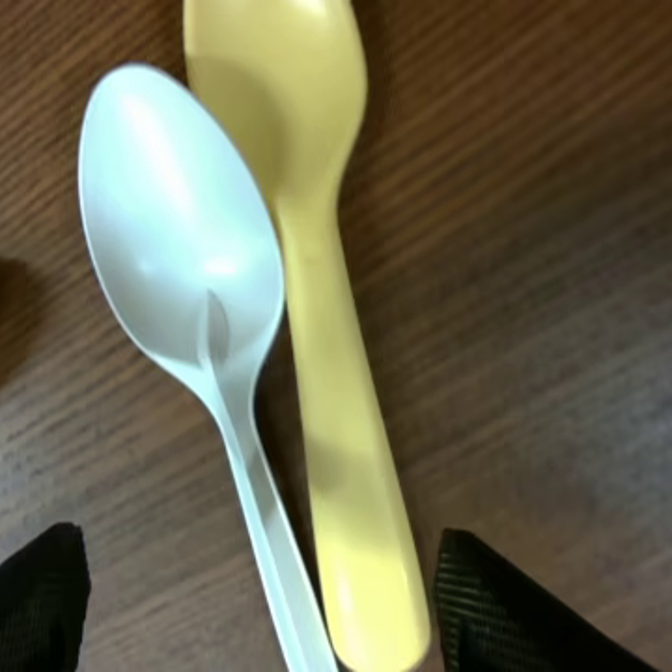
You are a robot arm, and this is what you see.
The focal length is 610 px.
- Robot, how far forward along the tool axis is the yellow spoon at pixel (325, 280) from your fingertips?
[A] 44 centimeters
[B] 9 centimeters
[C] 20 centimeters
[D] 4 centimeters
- [D]
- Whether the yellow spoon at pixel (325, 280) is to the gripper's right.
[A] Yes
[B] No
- [A]
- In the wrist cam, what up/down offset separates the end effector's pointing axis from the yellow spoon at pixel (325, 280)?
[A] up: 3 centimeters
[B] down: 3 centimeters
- [A]
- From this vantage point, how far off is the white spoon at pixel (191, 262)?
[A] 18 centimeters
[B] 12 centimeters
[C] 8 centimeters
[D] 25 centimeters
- [B]
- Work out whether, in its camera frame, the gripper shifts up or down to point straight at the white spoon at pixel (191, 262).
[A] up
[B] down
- [A]
